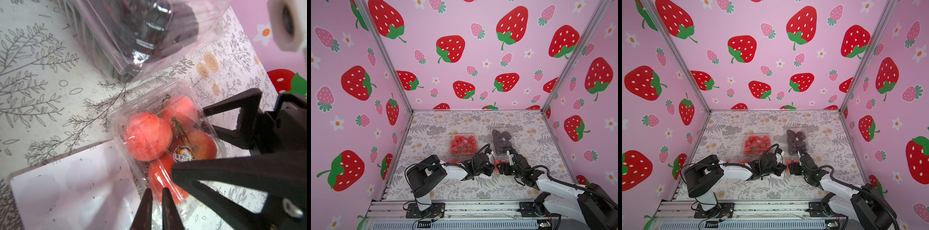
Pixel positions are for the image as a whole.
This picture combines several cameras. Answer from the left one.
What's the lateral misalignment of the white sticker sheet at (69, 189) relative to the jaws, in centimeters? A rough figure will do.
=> left by 7 cm
